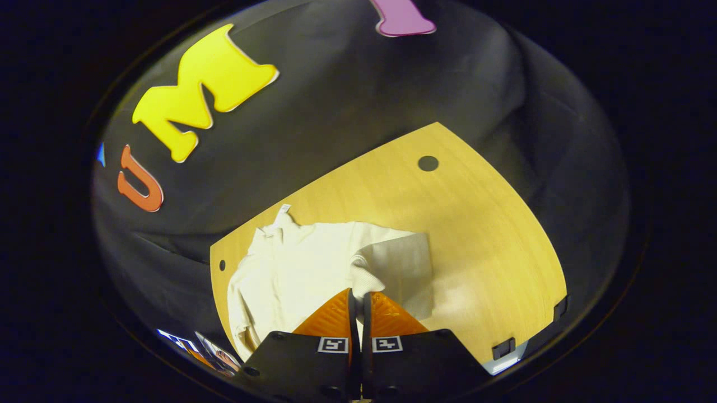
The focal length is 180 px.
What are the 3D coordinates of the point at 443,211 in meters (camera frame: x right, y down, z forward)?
(0.182, 0.015, 0.360)

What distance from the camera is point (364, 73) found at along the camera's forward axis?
286 mm

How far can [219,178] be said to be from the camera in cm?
39.9

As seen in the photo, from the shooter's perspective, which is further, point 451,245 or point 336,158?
point 336,158

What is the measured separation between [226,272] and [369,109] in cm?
80.2

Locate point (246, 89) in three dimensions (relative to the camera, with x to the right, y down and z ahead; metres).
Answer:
(-0.223, -0.259, 0.224)

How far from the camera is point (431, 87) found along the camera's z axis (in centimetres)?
34.4

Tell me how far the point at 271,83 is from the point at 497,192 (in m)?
0.560

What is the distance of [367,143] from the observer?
49.1cm

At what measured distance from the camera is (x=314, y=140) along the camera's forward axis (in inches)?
16.92

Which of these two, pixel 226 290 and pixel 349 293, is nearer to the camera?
pixel 349 293

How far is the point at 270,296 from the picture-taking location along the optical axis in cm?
39.4

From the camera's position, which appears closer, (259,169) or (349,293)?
(349,293)

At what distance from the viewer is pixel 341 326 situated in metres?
0.082

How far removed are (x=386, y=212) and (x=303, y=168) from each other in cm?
28.6

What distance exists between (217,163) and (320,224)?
347mm

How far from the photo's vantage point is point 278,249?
18.12 inches

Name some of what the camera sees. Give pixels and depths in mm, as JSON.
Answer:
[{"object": "cream-white garment", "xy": [291, 268], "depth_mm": 411}, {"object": "wooden table", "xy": [482, 224], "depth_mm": 313}]
